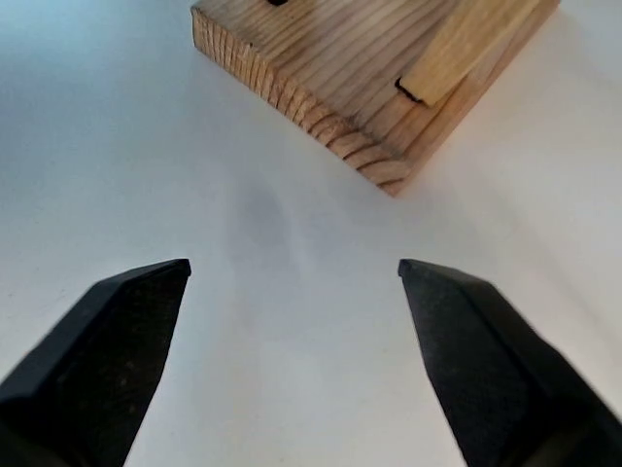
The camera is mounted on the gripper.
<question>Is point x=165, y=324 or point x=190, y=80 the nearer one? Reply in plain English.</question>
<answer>point x=165, y=324</answer>
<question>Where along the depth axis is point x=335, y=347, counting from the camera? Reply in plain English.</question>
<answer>It's roughly 13.0 cm from the lens.</answer>
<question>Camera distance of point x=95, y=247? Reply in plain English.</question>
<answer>Roughly 13.3 cm from the viewpoint.</answer>
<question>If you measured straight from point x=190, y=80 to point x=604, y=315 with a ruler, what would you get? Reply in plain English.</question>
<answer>Estimated: 25.0 cm.</answer>
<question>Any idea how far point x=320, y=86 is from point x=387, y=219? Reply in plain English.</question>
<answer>Best guess: 7.6 cm.</answer>
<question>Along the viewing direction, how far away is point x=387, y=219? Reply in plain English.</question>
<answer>Point x=387, y=219 sits about 15.2 cm away.</answer>
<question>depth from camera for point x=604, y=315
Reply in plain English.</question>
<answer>Roughly 14.4 cm from the viewpoint.</answer>
